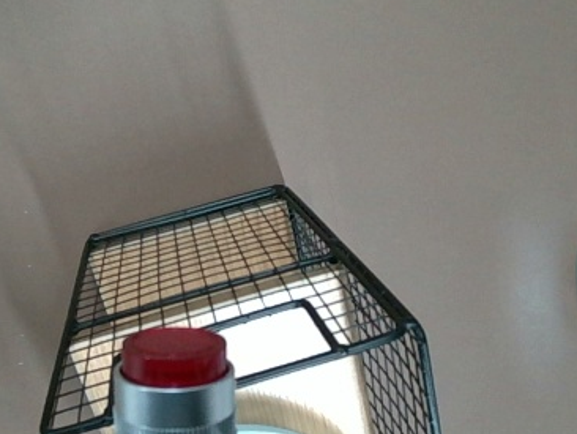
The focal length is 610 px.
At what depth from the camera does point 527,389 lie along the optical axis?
0.580m

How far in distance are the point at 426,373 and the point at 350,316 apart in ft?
0.299

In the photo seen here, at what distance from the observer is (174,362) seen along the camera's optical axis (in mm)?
126

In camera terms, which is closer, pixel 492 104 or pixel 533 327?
pixel 492 104

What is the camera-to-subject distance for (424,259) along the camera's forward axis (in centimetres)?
52.1

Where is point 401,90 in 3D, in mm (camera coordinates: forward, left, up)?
(479, -82, 92)

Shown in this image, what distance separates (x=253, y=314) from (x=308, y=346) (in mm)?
29

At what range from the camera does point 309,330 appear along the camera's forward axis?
11.17 inches

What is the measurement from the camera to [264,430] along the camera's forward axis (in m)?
0.326

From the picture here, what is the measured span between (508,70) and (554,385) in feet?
0.966

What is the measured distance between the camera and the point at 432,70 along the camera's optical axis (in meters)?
0.480

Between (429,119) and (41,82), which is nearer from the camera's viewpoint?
(41,82)

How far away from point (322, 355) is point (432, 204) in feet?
0.974

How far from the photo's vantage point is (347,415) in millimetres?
355

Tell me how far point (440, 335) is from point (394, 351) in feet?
0.807

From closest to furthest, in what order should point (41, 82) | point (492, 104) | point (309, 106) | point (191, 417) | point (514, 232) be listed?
point (191, 417), point (41, 82), point (309, 106), point (492, 104), point (514, 232)

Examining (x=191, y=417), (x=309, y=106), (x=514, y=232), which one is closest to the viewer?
(x=191, y=417)

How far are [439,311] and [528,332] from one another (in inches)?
3.61

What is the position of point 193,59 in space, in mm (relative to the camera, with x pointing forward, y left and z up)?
(439, 68, 110)

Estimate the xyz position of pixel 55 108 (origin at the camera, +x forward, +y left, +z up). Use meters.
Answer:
(0.426, 0.164, 0.077)

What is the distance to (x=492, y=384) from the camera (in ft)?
1.870

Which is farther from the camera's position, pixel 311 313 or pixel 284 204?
pixel 284 204

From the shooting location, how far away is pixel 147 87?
1.433 feet
